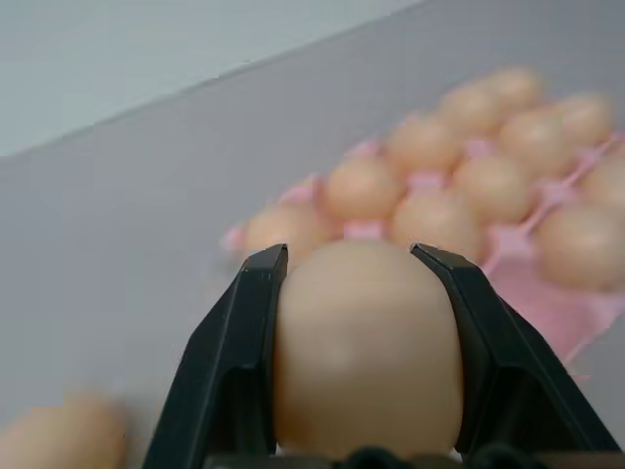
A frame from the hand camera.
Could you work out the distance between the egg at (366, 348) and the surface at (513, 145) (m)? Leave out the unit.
0.175
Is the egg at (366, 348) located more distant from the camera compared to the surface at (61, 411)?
nope
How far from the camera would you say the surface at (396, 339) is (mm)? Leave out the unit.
66
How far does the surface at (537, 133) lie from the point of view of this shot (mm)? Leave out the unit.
199
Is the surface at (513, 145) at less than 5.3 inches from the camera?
nope
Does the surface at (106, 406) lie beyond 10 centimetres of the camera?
yep
